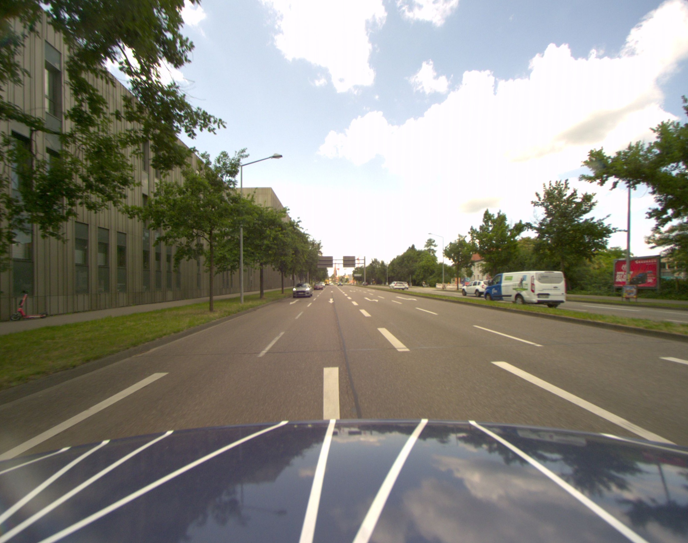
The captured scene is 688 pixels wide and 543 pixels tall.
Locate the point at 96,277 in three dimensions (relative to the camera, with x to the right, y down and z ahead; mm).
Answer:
(-13404, 322, 14107)

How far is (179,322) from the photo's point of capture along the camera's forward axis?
10498 mm

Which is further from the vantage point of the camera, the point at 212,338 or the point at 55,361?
the point at 212,338

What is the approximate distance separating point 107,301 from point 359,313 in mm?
14248

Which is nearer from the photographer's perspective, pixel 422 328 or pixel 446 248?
pixel 422 328

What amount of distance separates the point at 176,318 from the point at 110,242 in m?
7.96

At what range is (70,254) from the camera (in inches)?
502

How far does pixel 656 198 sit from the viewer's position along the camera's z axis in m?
15.5

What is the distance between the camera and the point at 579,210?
23.4 m

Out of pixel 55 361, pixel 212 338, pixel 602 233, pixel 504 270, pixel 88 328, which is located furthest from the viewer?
pixel 504 270

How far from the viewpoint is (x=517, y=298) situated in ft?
50.0

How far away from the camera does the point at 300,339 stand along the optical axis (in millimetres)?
7864

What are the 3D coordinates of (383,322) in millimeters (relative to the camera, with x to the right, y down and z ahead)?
(1486, 1993, 10471)

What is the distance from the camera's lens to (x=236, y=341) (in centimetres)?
772

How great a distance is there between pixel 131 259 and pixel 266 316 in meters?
10.7

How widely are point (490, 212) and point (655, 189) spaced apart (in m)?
20.2

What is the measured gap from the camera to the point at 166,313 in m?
13.7

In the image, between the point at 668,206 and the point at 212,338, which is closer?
the point at 212,338

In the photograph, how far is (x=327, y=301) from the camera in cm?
2226

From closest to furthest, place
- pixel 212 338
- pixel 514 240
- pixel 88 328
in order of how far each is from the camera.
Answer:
pixel 212 338, pixel 88 328, pixel 514 240

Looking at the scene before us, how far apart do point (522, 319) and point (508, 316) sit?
897mm

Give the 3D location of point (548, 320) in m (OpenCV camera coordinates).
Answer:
(7.07, 1.72, 9.65)

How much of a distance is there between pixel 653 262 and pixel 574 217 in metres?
8.12
